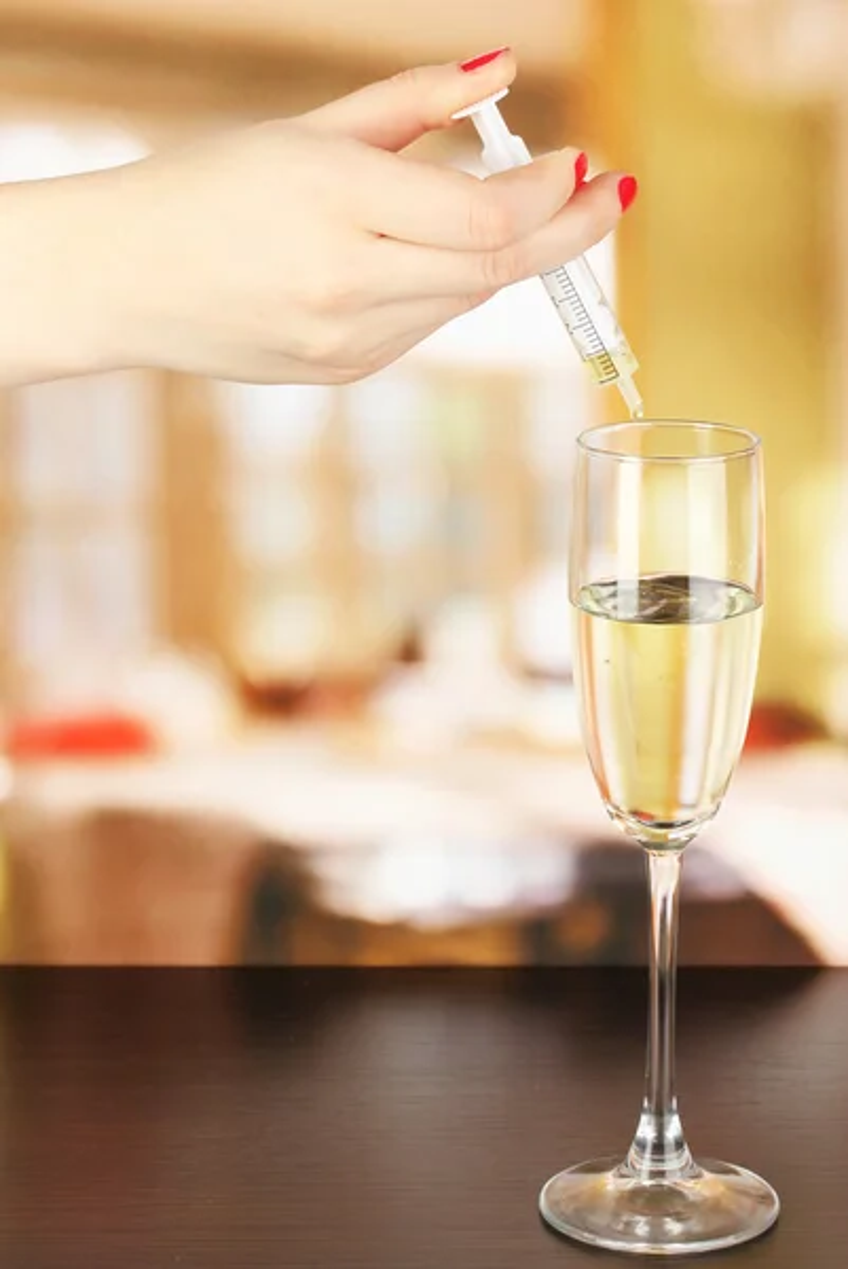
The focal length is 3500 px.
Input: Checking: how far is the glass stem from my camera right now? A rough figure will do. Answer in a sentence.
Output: In this image, the depth of the glass stem is roughly 37 in.
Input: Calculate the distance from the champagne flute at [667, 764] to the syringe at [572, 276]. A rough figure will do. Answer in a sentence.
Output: The straight-line distance between the champagne flute at [667, 764] and the syringe at [572, 276] is 6 in.
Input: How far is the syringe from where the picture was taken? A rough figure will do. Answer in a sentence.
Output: The syringe is at a depth of 38 in.
